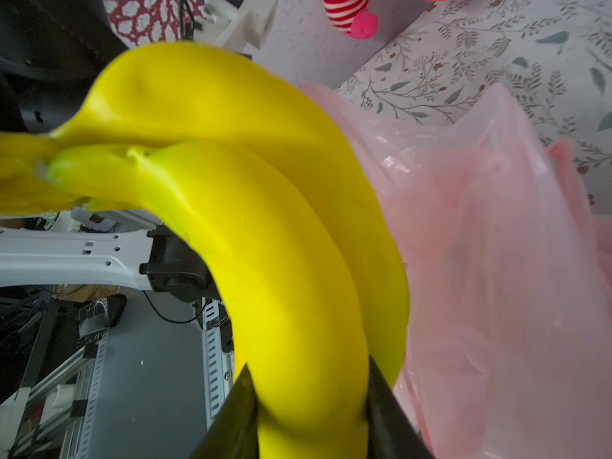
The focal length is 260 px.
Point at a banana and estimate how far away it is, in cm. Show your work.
Location: (220, 196)
Endpoints: (144, 146), (367, 437)
Size in pixels = sqrt((367 - 144)**2 + (437 - 146)**2) = 367 px
True size ~ 8.6 cm
Depth = focal length * true size / size in pixels = 260 * 8.6 / 367 = 6.1 cm
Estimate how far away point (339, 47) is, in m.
0.521
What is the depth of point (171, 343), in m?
0.488
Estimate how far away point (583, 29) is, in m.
0.302
